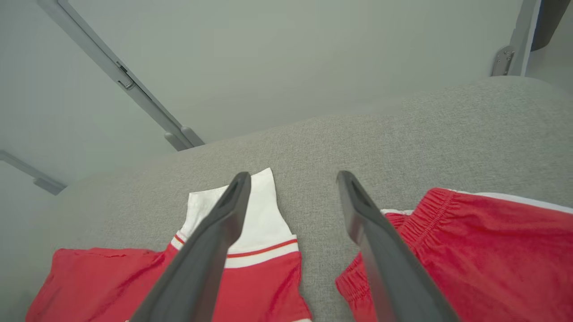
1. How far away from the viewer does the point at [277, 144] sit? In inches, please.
13.1 inches
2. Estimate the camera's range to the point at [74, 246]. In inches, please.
14.1 inches
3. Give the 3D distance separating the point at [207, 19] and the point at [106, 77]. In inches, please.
13.2 inches
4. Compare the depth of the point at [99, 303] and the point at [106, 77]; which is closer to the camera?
The point at [99, 303]
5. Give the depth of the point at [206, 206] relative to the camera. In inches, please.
10.9 inches
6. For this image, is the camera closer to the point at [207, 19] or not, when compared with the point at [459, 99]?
No
